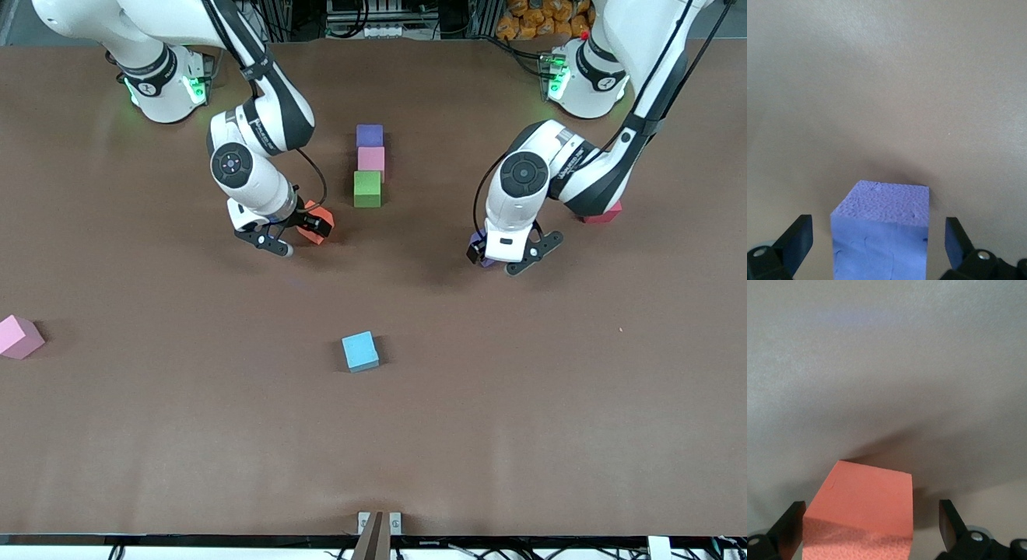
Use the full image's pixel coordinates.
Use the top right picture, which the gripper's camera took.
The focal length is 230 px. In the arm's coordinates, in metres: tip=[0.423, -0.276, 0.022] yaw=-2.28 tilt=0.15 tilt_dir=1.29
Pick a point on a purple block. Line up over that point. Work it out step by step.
Purple block: at (881, 233)
Where the gripper would land: (879, 228)
Offset right in the image ≈ 0.008 m
Offset up in the image ≈ 0.016 m (as if seen from straight overhead; perspective puts the point's pixel below the landing spot)
Image right, in the arm's axes = (cos(yaw), sin(yaw)) = (cos(-2.28), sin(-2.28)) = (-0.651, -0.759)
Image up, in the arm's axes = (-sin(yaw), cos(yaw)) = (0.759, -0.651)
Move = offset right × image right + offset up × image up = 0.008 × (-0.651, -0.759) + 0.016 × (0.759, -0.651) = (0.007, -0.016) m
Goal = tip + move = (0.423, -0.276) + (0.007, -0.016) = (0.430, -0.292) m
Length of the move = √(0.007² + (-0.016)²) = 0.017 m
Lined up to begin with (within 0.02 m)? 0.017 < 0.02, so yes
